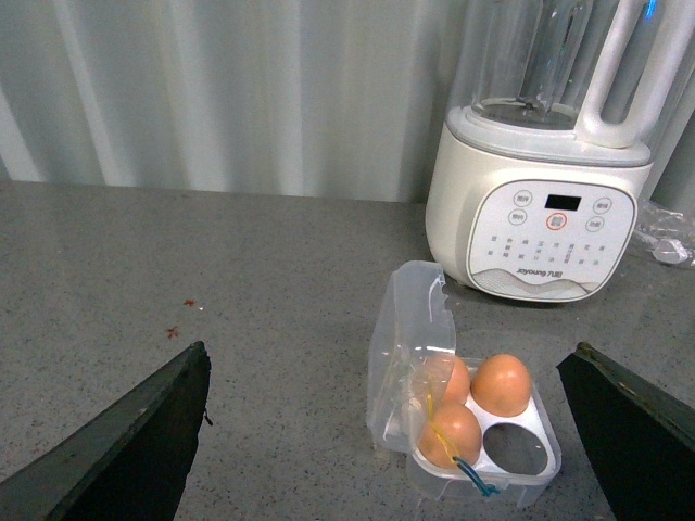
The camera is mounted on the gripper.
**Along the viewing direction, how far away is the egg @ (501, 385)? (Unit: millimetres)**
315

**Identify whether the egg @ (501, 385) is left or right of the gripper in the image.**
right

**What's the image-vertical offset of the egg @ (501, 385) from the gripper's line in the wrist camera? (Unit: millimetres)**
down: 163

